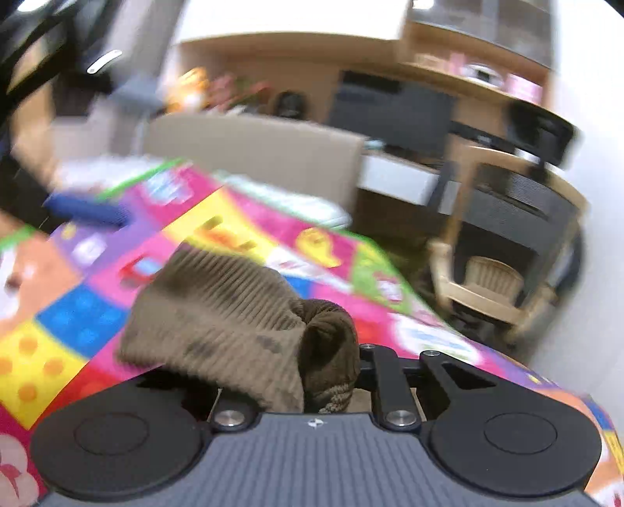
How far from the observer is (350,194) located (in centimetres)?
127.2

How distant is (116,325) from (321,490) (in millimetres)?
313

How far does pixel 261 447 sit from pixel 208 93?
2.279 meters

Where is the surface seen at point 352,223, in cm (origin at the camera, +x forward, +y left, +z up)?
(138.4, -18.2, 20.3)

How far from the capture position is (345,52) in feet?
4.402

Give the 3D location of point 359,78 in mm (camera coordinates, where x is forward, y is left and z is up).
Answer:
(1487, -269, 1132)

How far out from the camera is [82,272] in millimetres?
289

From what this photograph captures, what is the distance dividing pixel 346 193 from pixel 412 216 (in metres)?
0.438

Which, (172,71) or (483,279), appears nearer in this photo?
(483,279)

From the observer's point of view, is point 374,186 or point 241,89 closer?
point 374,186

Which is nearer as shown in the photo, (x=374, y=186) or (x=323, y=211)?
(x=323, y=211)

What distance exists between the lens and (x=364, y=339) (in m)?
0.351

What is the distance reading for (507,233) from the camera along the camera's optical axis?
813 mm

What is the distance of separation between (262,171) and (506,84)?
159.4cm

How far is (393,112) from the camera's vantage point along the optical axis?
4.817 feet

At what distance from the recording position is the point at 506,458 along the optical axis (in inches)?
1.48

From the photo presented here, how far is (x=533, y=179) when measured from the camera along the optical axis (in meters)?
0.655

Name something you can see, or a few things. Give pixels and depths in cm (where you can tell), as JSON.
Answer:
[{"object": "brown dotted corduroy garment", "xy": [234, 320]}, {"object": "beige headboard", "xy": [254, 148], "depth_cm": 133.6}, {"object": "colourful play mat", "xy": [59, 351]}]
